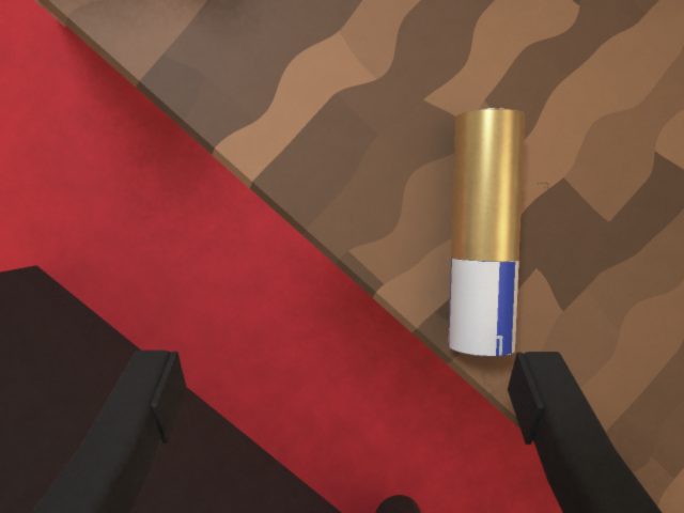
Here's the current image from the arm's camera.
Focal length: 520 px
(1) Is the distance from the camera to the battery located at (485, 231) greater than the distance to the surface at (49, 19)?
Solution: nope
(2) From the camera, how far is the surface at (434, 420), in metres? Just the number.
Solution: 0.981
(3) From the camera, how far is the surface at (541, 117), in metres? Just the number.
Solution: 0.153
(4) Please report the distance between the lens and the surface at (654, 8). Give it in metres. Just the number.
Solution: 0.154
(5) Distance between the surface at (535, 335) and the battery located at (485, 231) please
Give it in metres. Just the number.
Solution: 0.043
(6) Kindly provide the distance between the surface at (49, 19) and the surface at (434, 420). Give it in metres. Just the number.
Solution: 0.976
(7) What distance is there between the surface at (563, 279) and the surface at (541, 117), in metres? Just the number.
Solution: 0.049
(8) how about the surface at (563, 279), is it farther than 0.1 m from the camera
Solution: yep
